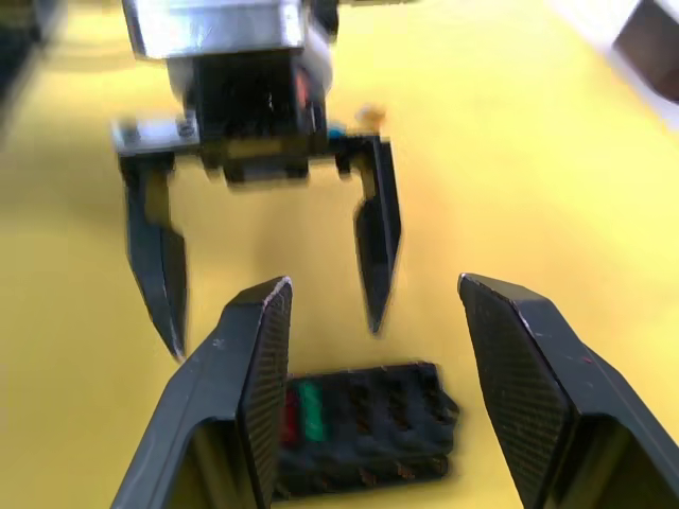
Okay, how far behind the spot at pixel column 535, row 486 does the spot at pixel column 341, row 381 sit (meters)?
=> 0.117m.
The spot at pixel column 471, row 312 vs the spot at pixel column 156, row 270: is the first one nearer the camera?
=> Yes.
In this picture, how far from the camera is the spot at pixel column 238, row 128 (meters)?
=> 0.147m.
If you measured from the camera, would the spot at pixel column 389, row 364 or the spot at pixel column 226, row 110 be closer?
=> The spot at pixel column 226, row 110.
